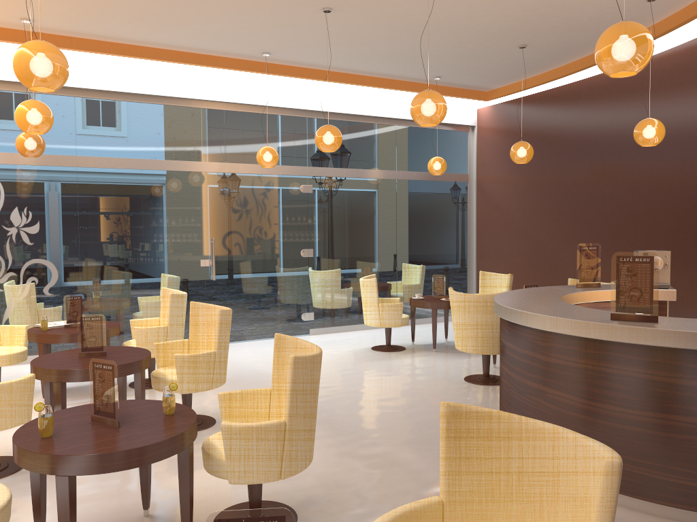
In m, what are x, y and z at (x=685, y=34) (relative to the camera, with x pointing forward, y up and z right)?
(6.95, 2.61, 3.88)

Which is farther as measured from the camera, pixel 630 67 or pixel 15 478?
pixel 15 478

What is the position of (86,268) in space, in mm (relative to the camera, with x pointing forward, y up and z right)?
(7902, -102, -3435)

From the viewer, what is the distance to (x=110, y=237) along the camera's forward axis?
8.03 metres

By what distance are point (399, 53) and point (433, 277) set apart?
310cm

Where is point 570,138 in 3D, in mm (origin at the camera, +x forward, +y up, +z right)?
(8954, 1823, 3287)

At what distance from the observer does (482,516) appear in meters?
2.18

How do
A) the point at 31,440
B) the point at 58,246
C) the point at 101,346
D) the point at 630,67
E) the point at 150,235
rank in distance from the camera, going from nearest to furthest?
the point at 31,440
the point at 630,67
the point at 101,346
the point at 58,246
the point at 150,235

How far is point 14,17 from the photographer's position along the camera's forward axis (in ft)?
21.5

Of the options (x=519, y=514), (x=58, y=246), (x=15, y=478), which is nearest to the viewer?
(x=519, y=514)

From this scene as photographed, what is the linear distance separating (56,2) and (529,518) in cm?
647

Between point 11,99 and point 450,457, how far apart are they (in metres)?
7.41

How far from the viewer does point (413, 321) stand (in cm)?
864

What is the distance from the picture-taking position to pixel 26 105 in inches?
197

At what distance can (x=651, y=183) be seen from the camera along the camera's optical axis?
7598 mm

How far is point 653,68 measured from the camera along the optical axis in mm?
7511

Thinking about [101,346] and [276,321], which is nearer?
[101,346]

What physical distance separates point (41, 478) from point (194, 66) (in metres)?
6.29

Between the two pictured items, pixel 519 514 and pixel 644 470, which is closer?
pixel 519 514

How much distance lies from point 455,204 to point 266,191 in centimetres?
359

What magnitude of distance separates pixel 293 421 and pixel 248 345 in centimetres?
569

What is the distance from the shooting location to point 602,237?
27.7 ft

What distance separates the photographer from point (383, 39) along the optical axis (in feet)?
24.4
